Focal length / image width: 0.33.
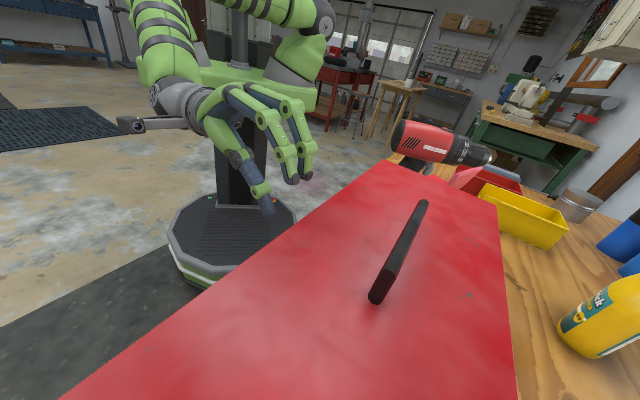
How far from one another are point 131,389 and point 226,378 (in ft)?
0.12

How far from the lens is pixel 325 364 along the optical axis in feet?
0.38

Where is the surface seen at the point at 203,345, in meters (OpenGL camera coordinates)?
(-0.057, -0.071, -0.111)

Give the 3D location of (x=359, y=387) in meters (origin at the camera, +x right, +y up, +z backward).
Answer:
(0.019, -0.090, -0.110)

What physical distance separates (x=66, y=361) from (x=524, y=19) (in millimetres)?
6707

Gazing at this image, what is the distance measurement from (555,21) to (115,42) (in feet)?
26.60

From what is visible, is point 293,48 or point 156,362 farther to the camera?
point 293,48

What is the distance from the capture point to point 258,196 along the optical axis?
0.810 ft

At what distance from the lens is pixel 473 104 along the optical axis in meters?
4.88

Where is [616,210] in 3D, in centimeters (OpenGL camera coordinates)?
(148.0, -5.2, -113.7)

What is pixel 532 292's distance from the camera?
439mm

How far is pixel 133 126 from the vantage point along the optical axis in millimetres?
265

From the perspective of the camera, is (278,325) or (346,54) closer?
(278,325)

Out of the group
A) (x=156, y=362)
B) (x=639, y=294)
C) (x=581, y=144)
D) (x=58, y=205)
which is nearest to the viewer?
(x=156, y=362)

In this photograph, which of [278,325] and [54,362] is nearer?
[278,325]

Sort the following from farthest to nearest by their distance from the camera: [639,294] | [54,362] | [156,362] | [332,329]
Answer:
[54,362], [639,294], [332,329], [156,362]

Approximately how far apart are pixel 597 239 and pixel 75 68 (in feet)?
20.11

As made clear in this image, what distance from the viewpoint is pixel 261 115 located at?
0.19 m

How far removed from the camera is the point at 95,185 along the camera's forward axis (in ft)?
5.14

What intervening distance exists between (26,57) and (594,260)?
6.73 meters

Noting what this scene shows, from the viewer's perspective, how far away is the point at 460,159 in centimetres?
43.3

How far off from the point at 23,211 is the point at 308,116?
11.724 ft

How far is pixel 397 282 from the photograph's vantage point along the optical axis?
6.59 inches
